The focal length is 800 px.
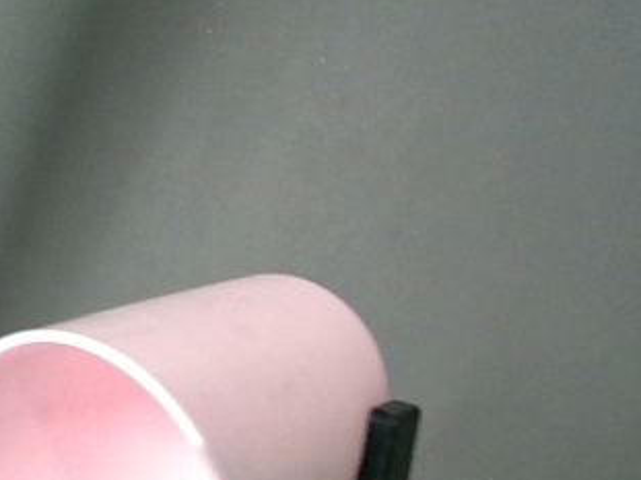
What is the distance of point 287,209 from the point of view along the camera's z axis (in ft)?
2.093

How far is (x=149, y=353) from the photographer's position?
0.470ft

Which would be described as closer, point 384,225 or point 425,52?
point 425,52

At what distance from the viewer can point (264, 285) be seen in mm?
188

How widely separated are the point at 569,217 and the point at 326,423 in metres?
0.443

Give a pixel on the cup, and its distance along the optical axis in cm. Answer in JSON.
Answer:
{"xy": [242, 384], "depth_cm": 15.0}

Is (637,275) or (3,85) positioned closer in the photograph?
(637,275)

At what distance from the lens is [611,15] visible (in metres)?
0.517

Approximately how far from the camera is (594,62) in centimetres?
52.9

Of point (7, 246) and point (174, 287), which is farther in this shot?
point (7, 246)

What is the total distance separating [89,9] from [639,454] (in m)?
0.553

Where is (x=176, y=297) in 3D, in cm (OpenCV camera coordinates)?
(-3.1, 1.3, 17.3)

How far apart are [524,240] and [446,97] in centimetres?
11.8

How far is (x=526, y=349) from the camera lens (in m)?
0.609

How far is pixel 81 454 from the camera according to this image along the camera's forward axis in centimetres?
19.5

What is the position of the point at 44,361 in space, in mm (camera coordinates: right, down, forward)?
(-62, 27, 180)

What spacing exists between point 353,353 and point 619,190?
0.425 meters

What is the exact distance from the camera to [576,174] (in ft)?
1.821
